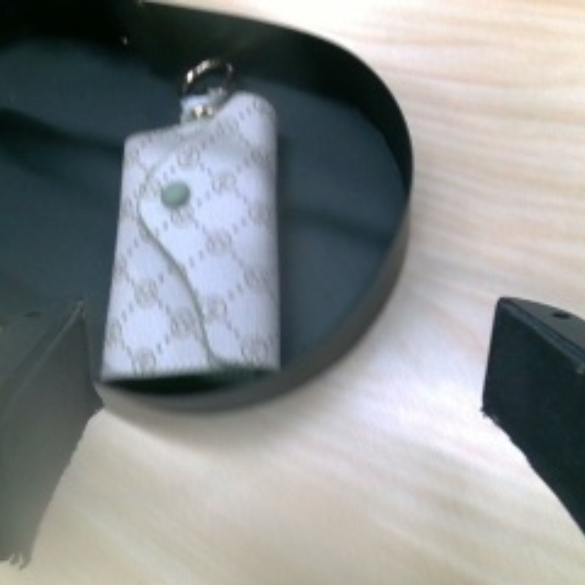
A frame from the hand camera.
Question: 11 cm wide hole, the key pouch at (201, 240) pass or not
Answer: Yes.

